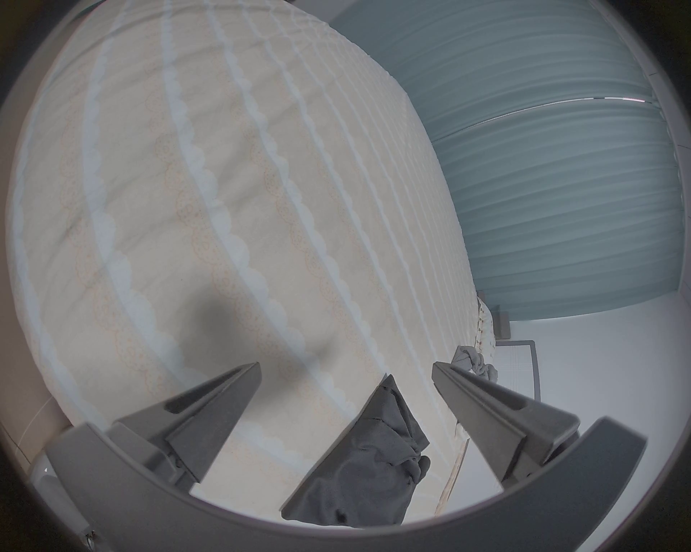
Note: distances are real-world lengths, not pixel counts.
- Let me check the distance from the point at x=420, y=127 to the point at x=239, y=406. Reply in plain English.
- The point at x=420, y=127 and the point at x=239, y=406 are 1.225 meters apart.
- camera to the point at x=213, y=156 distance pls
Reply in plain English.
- From the lens, the point at x=213, y=156 is about 0.116 meters away.
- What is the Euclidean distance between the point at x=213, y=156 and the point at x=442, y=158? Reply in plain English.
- The Euclidean distance from the point at x=213, y=156 to the point at x=442, y=158 measures 1.566 meters.
